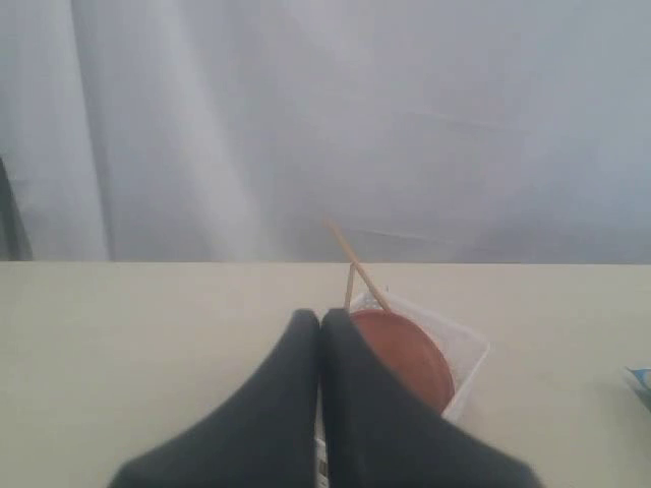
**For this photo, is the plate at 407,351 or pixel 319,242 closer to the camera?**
The plate at 407,351.

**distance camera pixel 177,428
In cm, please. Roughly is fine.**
49 centimetres.

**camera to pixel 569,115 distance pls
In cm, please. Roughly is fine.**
101 centimetres.

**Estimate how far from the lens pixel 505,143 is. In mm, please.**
1034 millimetres.

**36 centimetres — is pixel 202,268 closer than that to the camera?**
No.

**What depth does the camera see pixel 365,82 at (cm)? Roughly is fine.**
95 centimetres.

